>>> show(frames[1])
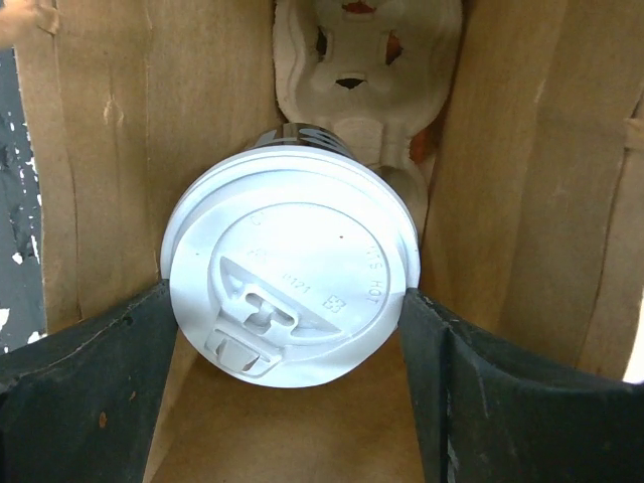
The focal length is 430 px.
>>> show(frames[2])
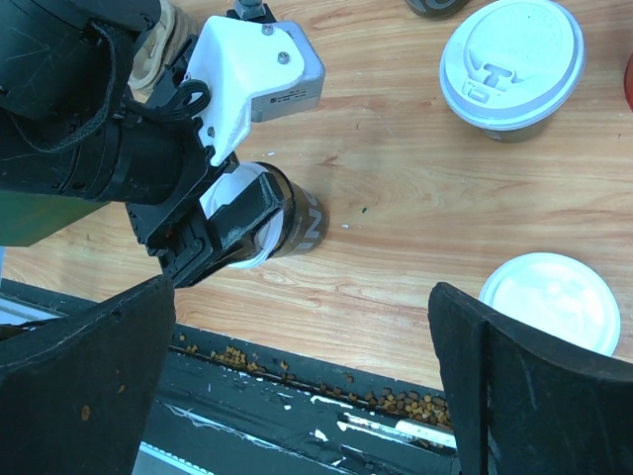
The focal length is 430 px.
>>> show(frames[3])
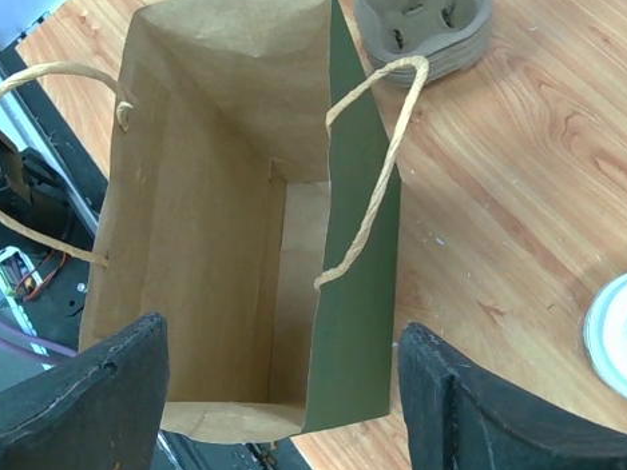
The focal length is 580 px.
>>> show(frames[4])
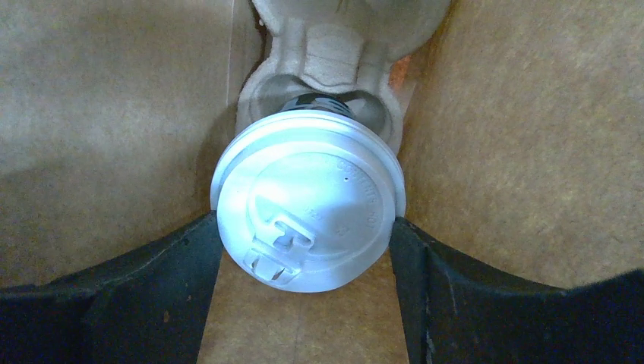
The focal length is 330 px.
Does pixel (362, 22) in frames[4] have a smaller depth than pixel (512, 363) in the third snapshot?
yes

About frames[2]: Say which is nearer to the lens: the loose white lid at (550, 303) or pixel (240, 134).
pixel (240, 134)

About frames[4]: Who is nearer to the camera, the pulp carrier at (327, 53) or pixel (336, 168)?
pixel (336, 168)

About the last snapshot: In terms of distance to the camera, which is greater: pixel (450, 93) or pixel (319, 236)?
pixel (450, 93)

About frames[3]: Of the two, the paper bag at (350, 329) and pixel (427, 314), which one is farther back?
pixel (427, 314)

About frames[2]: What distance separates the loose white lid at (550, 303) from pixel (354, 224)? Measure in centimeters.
18.7 cm

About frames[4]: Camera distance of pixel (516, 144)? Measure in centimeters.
11.9 cm

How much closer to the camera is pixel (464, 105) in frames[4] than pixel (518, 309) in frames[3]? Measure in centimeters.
32.1 cm

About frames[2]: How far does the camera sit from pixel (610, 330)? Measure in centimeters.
29.1 cm

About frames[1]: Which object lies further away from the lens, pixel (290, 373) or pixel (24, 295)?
pixel (24, 295)

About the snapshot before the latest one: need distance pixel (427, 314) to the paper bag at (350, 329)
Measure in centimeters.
18.1 cm

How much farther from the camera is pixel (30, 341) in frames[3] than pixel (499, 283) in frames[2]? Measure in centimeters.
25.2 cm

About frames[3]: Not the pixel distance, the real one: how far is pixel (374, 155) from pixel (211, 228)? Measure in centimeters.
13.0 cm

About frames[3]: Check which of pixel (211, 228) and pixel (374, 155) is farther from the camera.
pixel (211, 228)

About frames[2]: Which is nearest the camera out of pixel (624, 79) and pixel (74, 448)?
pixel (74, 448)

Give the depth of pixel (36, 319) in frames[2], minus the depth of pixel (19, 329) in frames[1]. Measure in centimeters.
34.9 cm

